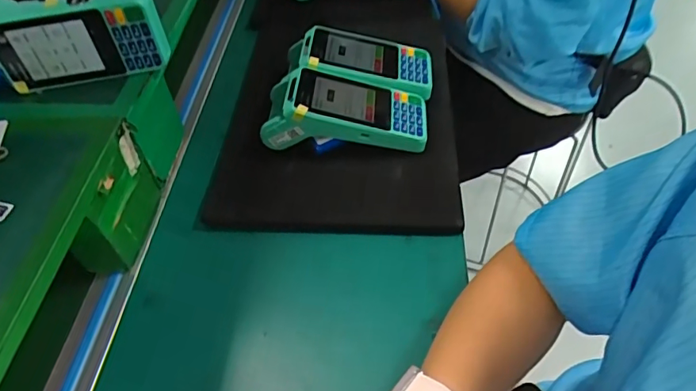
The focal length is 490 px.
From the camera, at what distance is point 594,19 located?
646mm

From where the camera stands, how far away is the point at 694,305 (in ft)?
0.812

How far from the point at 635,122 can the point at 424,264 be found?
1229 millimetres

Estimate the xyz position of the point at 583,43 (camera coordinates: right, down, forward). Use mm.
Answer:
(321, -208, 675)

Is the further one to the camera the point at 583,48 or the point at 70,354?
the point at 583,48

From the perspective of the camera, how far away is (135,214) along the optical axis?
45.0cm

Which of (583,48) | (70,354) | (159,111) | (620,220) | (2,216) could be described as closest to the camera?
(620,220)

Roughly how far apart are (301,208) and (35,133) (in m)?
0.242

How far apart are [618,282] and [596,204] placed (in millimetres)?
59

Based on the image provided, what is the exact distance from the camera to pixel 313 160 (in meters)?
0.507

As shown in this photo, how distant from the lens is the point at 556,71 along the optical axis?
29.26 inches

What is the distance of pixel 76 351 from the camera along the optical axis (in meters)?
0.408

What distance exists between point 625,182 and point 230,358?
0.316 meters

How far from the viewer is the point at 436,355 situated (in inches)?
13.38

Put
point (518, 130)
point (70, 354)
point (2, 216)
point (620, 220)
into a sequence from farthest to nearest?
1. point (518, 130)
2. point (70, 354)
3. point (2, 216)
4. point (620, 220)

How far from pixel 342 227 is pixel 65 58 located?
0.298 m

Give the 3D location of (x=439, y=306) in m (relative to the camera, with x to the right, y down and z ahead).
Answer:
(0.077, 0.094, 0.417)

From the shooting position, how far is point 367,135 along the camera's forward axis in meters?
0.497

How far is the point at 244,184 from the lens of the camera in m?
0.492

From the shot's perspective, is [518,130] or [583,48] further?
[518,130]

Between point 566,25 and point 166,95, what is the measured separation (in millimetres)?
487

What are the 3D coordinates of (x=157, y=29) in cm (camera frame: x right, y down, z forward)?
(-17.6, -15.3, 44.7)
